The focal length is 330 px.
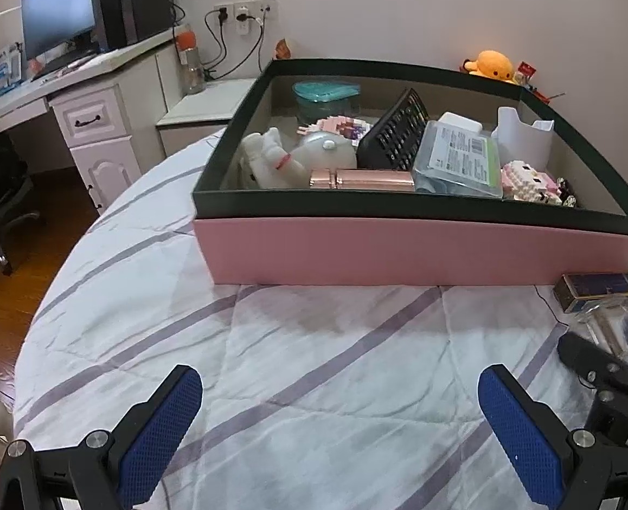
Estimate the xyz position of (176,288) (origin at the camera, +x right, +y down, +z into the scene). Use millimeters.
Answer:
(-76, 17, 173)

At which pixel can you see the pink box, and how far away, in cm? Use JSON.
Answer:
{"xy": [421, 253], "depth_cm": 15.7}

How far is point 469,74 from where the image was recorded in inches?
11.45

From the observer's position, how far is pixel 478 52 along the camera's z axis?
1.06 m

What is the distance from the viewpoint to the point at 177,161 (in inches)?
10.57

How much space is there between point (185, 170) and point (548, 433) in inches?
11.06

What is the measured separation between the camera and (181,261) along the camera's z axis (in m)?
0.19

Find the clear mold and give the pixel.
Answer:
(610,321)

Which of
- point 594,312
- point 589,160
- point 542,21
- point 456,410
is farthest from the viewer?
point 542,21

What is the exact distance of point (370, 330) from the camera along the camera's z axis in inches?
6.13

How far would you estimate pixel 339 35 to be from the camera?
1097 mm

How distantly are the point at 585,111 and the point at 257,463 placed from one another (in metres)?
1.83

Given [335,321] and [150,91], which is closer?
[335,321]

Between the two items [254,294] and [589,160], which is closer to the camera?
[254,294]

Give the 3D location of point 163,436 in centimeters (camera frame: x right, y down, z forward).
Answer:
(-4.4, 5.1, 7.9)

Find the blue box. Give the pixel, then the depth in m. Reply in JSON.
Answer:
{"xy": [597, 288], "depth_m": 0.153}

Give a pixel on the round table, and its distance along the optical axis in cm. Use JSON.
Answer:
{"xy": [290, 402], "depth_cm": 13.2}

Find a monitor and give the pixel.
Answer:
(57, 23)

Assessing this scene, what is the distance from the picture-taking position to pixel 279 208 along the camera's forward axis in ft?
0.47

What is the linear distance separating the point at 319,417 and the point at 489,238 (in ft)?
0.38

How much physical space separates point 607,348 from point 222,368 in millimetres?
208

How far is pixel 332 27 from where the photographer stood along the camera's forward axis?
107.6 centimetres
